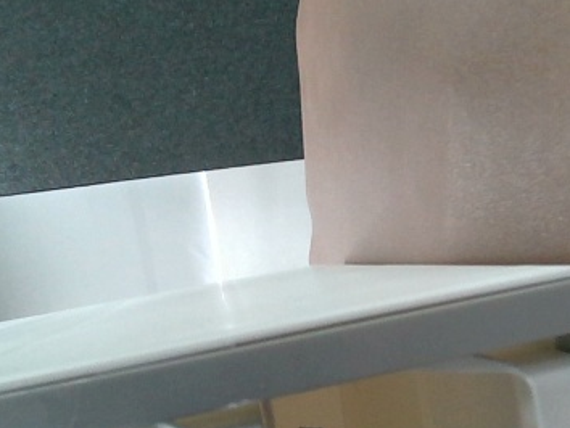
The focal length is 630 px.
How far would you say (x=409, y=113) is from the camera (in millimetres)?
279

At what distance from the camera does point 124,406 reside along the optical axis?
0.11 meters

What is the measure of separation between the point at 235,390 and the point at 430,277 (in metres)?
0.08

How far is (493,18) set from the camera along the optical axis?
19.3 centimetres

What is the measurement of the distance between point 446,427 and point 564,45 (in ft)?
0.37

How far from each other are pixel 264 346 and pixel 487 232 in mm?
127

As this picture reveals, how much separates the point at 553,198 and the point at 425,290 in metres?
0.07

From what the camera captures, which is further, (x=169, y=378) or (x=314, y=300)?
(x=314, y=300)

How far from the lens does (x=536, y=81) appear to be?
17.1 centimetres

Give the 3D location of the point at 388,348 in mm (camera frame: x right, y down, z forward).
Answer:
(19, 25, 114)

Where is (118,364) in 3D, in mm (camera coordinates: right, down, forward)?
(-29, 27, 110)

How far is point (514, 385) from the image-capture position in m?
0.13

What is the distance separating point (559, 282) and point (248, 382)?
0.206 ft

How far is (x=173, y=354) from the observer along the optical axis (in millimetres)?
110

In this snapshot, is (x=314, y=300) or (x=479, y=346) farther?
(x=314, y=300)

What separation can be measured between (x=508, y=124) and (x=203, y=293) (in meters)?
0.18

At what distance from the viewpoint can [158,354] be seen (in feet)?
0.36

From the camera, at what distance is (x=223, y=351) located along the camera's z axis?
0.11 meters

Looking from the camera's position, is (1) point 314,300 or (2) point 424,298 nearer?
(2) point 424,298

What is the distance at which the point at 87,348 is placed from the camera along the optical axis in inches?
5.68

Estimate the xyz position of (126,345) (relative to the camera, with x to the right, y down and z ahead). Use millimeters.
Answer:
(-33, 27, 128)
